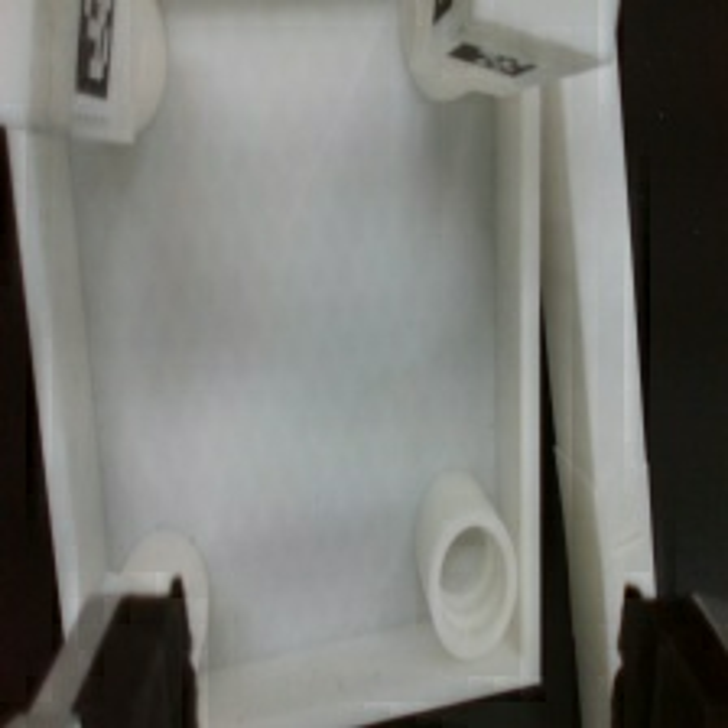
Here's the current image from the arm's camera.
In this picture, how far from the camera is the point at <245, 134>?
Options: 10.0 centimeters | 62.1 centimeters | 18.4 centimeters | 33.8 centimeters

18.4 centimeters

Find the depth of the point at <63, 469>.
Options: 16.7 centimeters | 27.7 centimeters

16.7 centimeters

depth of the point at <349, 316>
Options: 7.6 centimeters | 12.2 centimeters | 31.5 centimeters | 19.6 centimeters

19.6 centimeters

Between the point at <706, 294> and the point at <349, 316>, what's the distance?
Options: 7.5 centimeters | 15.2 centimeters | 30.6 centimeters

15.2 centimeters

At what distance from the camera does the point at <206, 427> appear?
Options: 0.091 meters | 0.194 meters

0.194 meters

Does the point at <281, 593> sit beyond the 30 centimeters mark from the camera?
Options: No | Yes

No

